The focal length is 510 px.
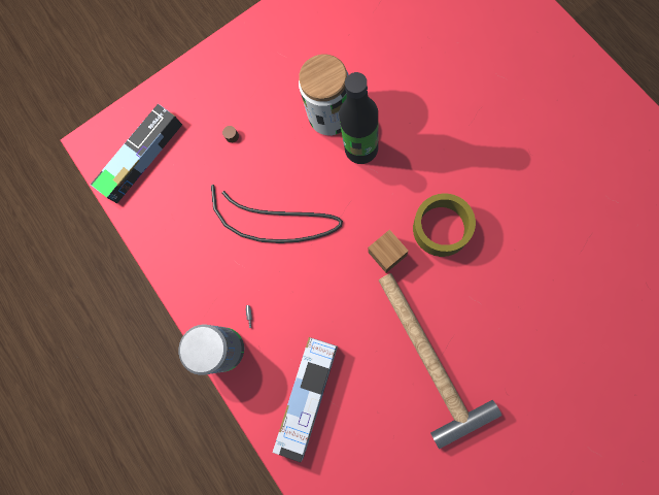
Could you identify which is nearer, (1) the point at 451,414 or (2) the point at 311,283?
(1) the point at 451,414

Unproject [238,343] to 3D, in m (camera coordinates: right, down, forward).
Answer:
(-0.147, 0.155, 0.829)

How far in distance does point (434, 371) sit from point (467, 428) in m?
0.097

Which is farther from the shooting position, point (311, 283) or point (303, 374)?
point (311, 283)

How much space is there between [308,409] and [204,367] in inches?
6.93

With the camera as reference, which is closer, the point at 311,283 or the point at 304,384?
the point at 304,384

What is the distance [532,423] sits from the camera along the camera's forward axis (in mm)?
802

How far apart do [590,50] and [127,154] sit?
2.769 ft

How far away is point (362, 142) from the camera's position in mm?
817

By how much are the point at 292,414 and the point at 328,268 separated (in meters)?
0.243

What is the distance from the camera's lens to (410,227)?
880 millimetres

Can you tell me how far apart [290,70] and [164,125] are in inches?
9.96

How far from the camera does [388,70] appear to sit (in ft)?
3.085

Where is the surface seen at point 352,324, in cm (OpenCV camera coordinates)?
(3.9, 12.8, 85.8)

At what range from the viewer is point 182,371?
1.786 m

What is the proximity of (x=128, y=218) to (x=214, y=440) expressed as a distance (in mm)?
1065

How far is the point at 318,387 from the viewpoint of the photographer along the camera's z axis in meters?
0.808

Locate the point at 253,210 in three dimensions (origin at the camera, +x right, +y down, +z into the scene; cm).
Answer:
(-13.3, -6.4, 90.5)

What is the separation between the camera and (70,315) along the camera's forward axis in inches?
73.37

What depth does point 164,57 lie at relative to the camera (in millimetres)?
2034

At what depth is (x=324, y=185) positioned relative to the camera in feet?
2.983
